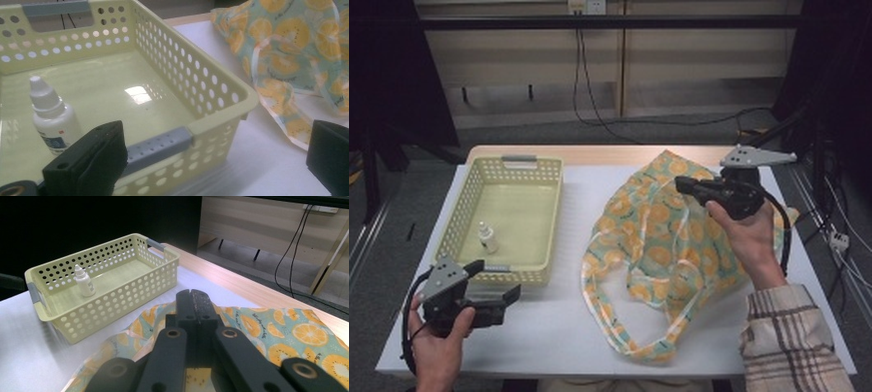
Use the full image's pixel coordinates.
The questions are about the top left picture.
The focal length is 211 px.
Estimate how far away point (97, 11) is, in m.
0.31
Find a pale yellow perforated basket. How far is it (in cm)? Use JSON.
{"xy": [223, 73], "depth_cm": 18.5}
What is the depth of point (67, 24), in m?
1.26
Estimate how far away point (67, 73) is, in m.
0.31
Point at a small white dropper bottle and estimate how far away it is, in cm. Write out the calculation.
Pixel: (51, 119)
Opposite edges: (34, 123), (63, 103)
Span in pixels = √((63 - 34)² + (123 - 103)²) = 35 px
Physical span ≈ 2.6 cm
Depth = focal length · physical span / span in pixels = 211 · 2.6 / 35 = 15.7 cm
